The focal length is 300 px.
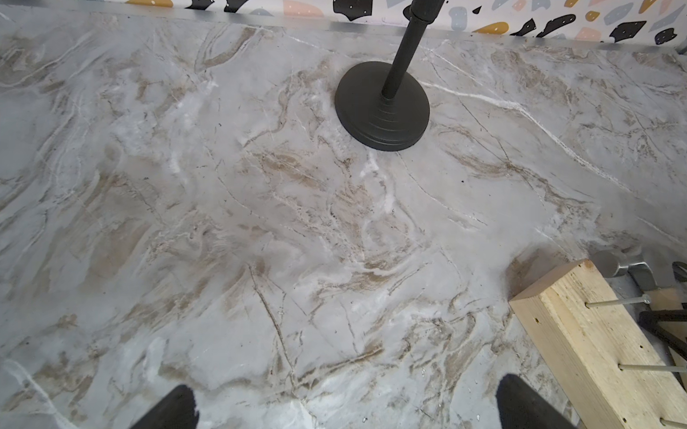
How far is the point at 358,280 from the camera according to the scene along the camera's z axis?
0.915ft

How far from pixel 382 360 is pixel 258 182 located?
0.193m

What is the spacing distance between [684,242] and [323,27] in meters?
0.523

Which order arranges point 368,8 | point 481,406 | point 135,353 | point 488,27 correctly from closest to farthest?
point 135,353
point 481,406
point 368,8
point 488,27

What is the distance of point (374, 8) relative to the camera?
43.4 cm

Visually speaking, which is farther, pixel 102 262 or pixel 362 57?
pixel 362 57

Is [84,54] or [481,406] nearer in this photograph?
[481,406]

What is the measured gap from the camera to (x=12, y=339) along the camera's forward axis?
20.8cm

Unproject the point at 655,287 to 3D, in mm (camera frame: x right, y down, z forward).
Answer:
(344, 76, 338)

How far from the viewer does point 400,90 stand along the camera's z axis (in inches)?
14.06

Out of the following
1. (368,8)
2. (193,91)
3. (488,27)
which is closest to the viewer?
(193,91)

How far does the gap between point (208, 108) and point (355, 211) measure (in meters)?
0.183

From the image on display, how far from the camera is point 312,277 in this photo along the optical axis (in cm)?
27.1

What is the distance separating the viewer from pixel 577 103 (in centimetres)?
44.6

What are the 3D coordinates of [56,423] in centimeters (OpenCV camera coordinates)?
(-20.0, 13.6, 19.6)

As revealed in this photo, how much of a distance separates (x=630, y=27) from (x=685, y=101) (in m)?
0.150

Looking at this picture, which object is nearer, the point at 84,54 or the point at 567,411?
the point at 567,411

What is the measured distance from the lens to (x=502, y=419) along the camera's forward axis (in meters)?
0.090

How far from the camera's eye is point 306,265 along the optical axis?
0.274 m

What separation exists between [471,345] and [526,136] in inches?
10.47

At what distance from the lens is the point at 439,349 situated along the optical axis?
0.271m

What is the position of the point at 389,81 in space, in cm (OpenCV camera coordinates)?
(4.7, -13.0, 32.3)

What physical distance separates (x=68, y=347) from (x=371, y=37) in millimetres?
439
